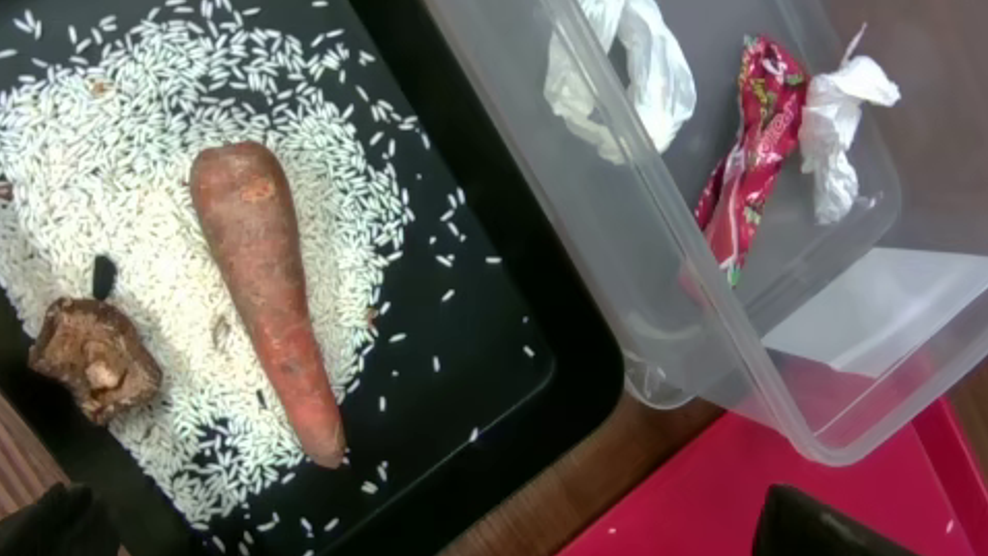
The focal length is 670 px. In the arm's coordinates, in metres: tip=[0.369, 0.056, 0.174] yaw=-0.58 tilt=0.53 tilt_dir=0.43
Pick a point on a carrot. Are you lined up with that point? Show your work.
Carrot: at (238, 180)
Where the gripper would land: (302, 368)
Offset right in the picture ~ -0.023 m
Offset up in the picture ~ 0.066 m
Picture right, in the arm's axes = (cos(yaw), sin(yaw)) = (cos(-0.58), sin(-0.58)) = (0.836, -0.548)
Picture up, in the arm's axes = (-sin(yaw), cos(yaw)) = (0.548, 0.836)
Move = offset right * picture right + offset up * picture up = -0.023 * (0.836, -0.548) + 0.066 * (0.548, 0.836) = (0.017, 0.068) m
New position = tip + move = (0.369, 0.056) + (0.017, 0.068) = (0.386, 0.124) m
Distance to move = sqrt(0.017**2 + 0.068**2) = 0.070 m
Lined up (within 0.02 m)? 0.070 >= 0.02, so no
